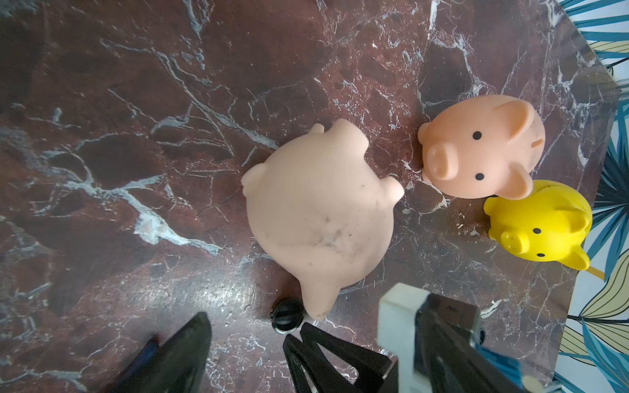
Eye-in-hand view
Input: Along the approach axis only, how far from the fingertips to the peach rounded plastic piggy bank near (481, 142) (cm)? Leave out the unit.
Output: 14.1
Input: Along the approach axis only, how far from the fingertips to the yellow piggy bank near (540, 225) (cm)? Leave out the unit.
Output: 17.7
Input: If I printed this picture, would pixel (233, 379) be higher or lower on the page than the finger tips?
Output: lower
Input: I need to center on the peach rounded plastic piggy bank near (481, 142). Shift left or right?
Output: right
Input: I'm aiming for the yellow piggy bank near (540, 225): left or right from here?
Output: right
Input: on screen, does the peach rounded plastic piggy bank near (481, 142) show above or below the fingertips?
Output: above
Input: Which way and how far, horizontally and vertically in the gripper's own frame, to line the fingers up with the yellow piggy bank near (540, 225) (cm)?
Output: right by 29.6, then down by 7.4
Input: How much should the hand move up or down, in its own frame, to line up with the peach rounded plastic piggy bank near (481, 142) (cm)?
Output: up by 3.7
